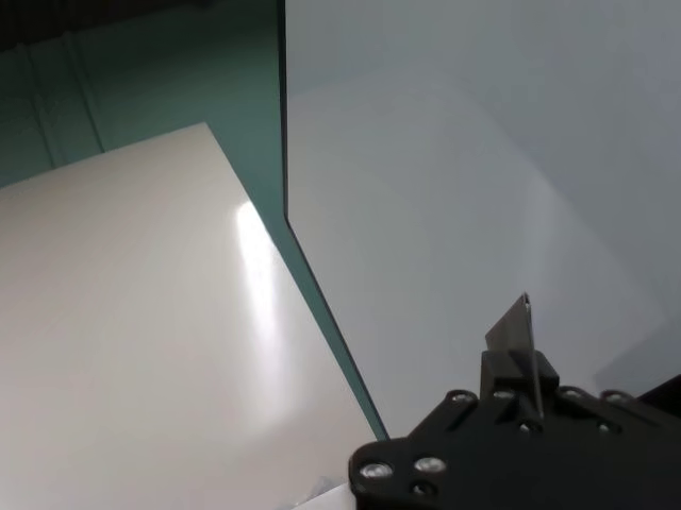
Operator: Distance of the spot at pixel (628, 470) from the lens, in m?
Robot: 0.121 metres
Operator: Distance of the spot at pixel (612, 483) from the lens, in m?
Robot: 0.119 metres
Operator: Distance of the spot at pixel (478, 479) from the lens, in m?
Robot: 0.117 metres
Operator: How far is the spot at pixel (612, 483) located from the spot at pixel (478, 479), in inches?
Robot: 1.0 inches
